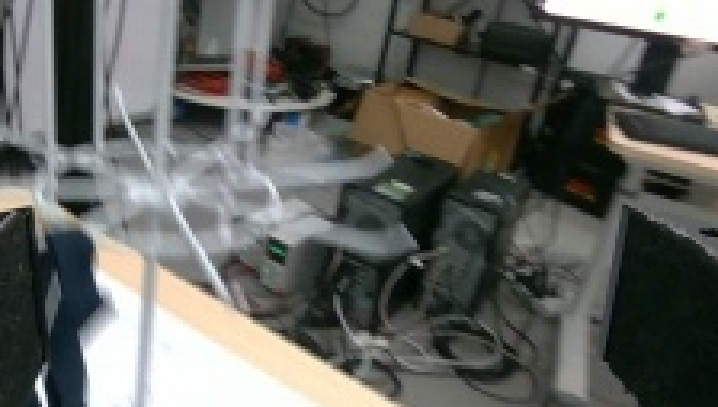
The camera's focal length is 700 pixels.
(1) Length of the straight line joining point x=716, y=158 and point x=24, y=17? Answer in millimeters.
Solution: ~1326 millimeters
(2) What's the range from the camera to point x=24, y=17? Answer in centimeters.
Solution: Close to 128.4 centimeters.
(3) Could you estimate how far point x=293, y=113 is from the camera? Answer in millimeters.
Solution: 3134 millimeters from the camera.
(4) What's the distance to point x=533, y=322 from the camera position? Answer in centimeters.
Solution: Estimated at 205.2 centimeters.
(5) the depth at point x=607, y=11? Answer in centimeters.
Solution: Estimated at 163.6 centimeters.
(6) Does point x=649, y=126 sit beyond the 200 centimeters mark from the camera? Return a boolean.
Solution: false
